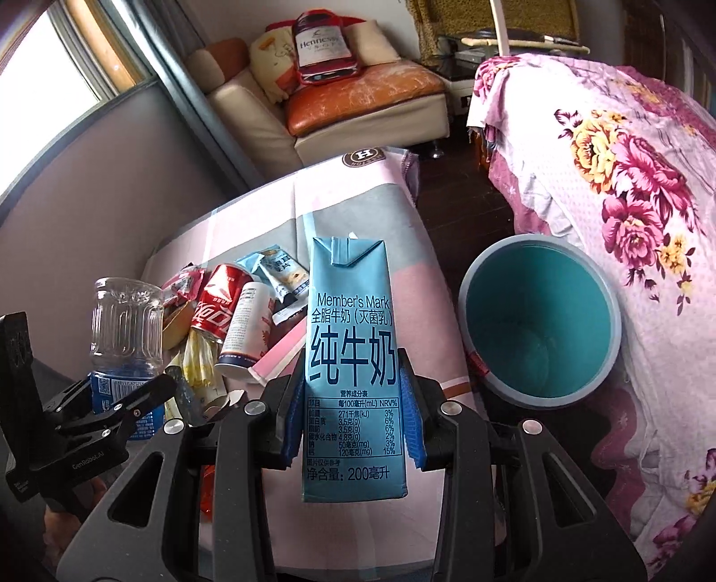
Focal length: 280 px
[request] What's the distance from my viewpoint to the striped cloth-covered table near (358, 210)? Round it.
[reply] about 38 cm
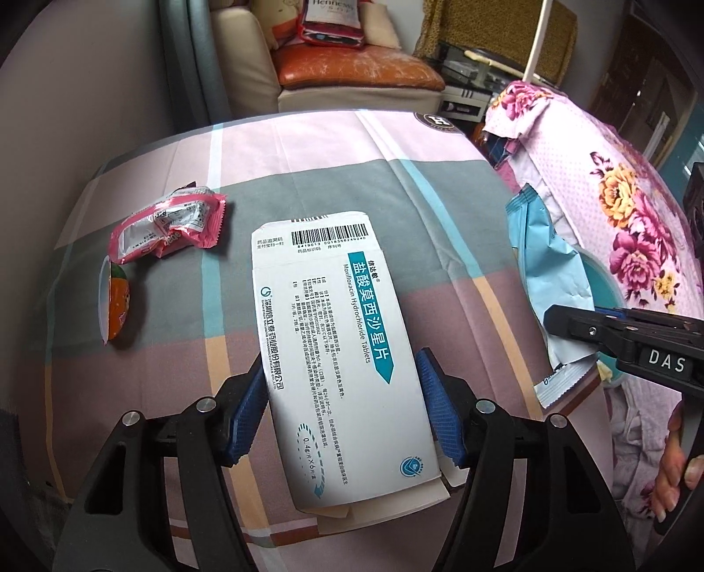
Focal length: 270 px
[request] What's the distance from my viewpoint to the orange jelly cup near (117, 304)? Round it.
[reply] about 15 cm
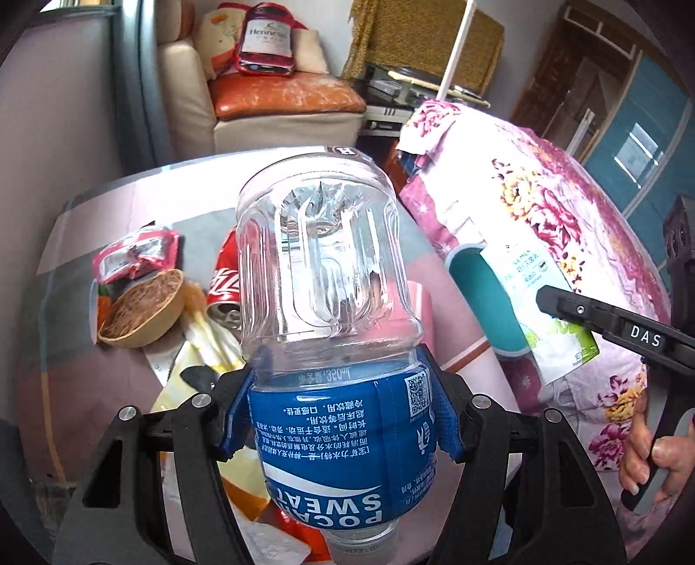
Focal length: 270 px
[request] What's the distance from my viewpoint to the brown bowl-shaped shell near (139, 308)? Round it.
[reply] about 22 cm
